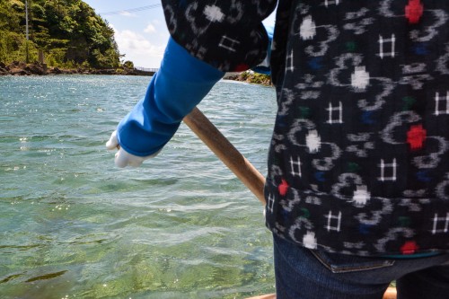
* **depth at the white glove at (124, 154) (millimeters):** 1340
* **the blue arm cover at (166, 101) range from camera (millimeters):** 1168
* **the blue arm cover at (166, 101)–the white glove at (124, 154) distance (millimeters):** 219
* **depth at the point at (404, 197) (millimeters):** 1018
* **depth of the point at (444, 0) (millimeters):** 993
